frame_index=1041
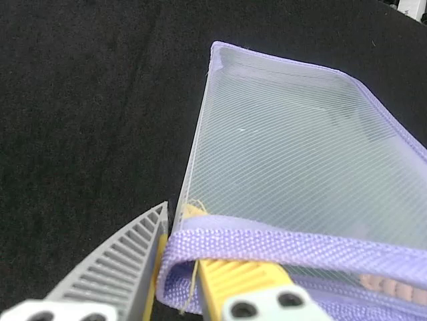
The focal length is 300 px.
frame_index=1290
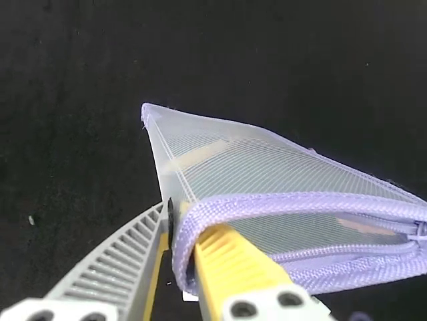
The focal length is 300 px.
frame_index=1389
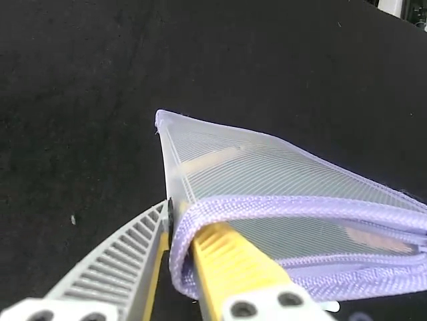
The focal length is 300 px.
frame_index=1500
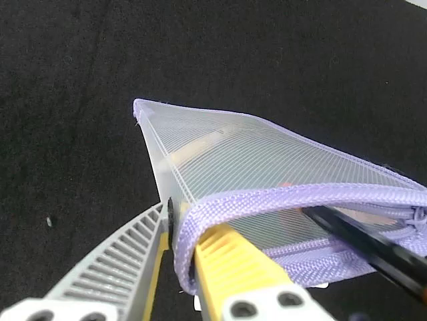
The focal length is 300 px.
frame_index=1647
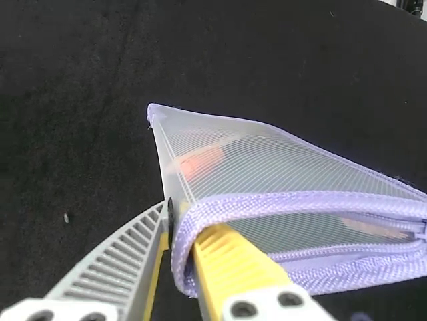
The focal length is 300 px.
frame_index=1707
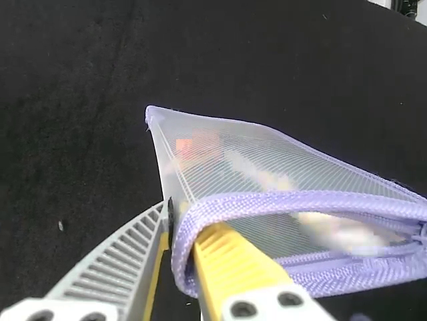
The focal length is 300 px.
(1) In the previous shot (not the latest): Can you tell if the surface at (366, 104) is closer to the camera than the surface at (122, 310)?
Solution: no
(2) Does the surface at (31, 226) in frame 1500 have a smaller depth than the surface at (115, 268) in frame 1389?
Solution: no
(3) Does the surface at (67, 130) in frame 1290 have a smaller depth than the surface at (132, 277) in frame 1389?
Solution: no
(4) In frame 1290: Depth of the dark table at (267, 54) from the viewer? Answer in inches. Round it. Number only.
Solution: 12
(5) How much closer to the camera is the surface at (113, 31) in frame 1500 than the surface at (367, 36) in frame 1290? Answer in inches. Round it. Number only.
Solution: 2
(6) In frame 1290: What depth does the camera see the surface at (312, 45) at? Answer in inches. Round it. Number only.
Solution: 12
